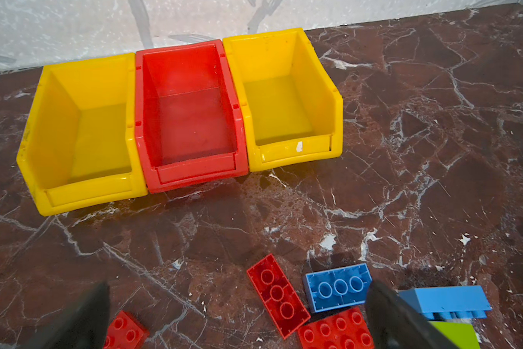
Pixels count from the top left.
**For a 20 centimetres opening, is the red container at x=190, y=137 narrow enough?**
yes

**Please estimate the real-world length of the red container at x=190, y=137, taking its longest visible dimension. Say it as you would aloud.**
eighteen centimetres

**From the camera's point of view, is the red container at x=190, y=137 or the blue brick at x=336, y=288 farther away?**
the red container

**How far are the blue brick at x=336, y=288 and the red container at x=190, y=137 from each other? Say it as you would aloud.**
twenty-five centimetres

